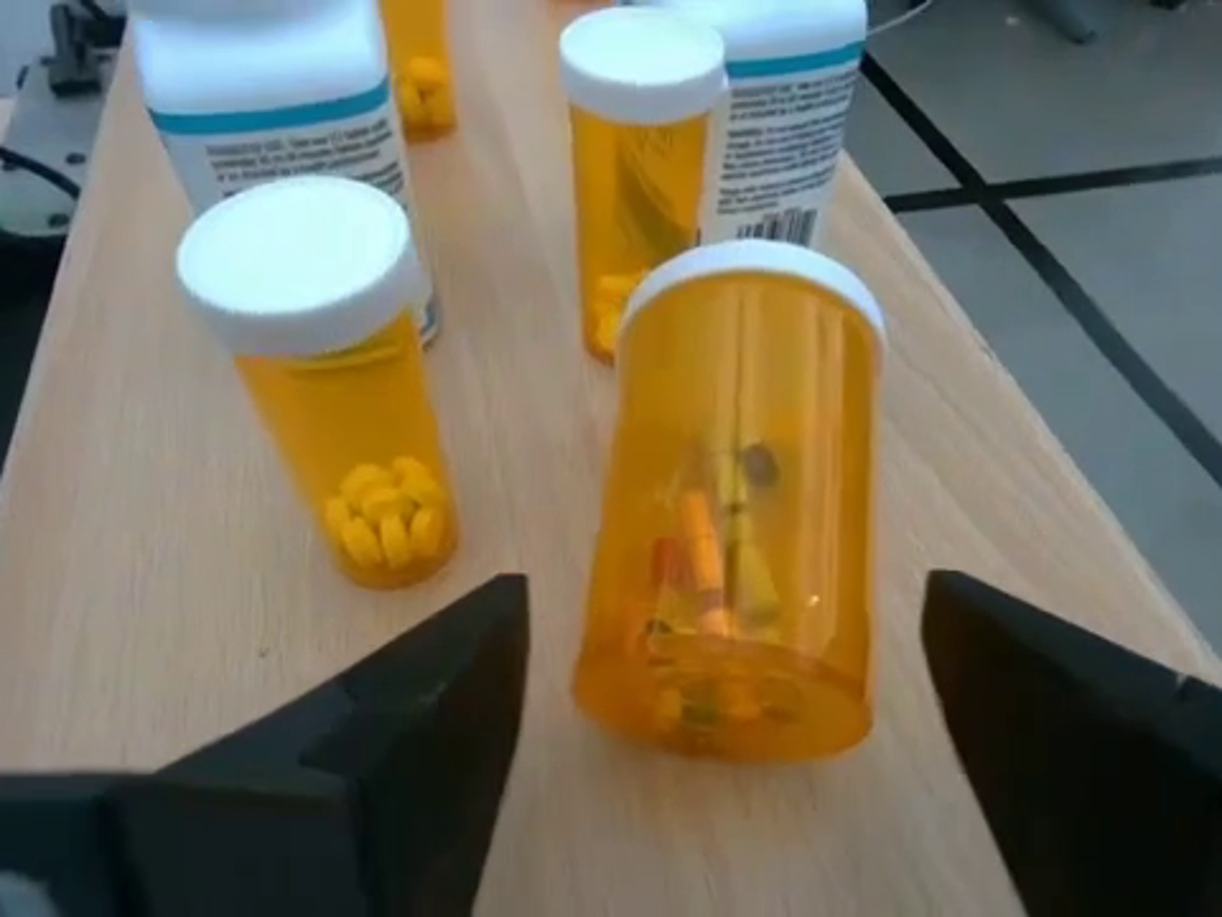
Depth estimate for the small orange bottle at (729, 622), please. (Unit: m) It's 0.09m away.
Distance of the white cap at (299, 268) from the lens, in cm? Depth: 9cm.
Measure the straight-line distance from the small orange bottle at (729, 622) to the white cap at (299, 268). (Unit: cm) ~6cm
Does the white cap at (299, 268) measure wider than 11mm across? yes
